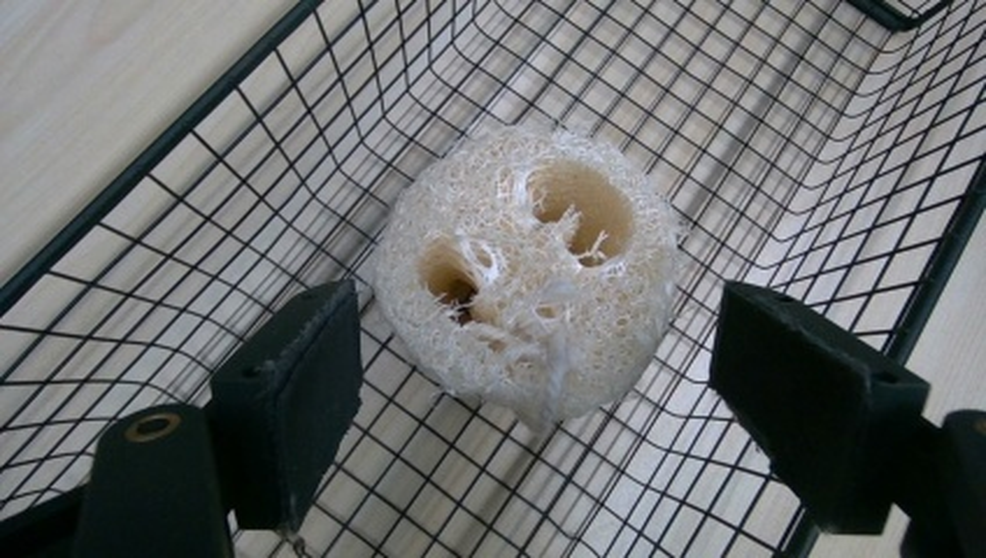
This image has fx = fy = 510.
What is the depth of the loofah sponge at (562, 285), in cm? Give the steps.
Real size ≈ 5.8 cm
Edges: (398, 203), (662, 335)
Size in pixels = √((662 - 398)² + (335 - 203)²) = 295 px
Depth = focal length × real size / size in pixels = 510 × 5.8 / 295 = 10.0 cm
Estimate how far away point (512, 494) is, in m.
0.166
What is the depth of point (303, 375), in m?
0.071
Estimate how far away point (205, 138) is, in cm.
17.9
